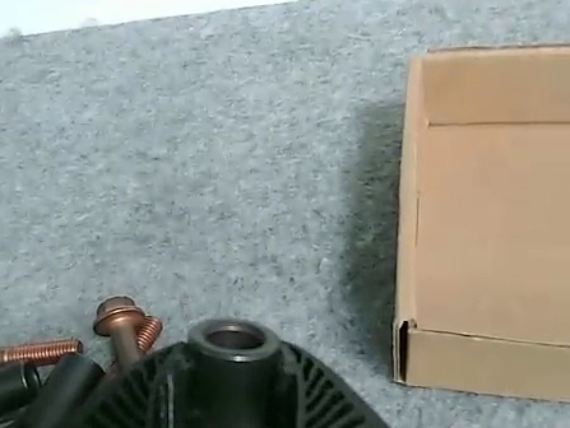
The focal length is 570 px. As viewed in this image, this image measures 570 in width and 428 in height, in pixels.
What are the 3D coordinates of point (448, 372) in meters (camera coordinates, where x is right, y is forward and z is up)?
(0.054, 0.190, -0.053)

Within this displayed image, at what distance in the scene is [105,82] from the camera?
37.9 cm

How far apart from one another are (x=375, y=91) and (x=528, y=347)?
19.4 cm

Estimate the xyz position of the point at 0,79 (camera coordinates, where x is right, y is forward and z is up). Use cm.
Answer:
(-19.9, 40.2, 9.4)

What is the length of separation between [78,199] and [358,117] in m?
0.16

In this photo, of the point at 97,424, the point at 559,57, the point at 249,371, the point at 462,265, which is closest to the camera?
the point at 97,424

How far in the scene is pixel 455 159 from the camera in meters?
0.28

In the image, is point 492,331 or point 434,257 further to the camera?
point 434,257

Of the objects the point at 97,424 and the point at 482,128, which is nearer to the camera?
the point at 97,424

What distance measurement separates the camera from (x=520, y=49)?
0.27 meters

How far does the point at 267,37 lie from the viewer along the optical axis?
390 mm

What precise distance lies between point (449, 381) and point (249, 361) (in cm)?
10.4

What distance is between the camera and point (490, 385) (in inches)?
7.54

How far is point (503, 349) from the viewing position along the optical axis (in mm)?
175

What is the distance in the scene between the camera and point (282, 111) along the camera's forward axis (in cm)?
33.0

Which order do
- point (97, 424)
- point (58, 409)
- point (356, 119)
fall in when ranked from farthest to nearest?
point (356, 119)
point (58, 409)
point (97, 424)

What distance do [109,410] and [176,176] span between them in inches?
8.46

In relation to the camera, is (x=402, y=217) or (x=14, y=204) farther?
(x=14, y=204)

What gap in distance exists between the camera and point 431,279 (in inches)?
9.20

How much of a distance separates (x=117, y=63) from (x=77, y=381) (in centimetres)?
25.2

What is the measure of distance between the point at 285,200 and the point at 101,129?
0.440ft

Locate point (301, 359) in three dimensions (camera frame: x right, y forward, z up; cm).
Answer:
(0.4, 12.2, -3.1)

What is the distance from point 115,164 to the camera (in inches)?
12.46
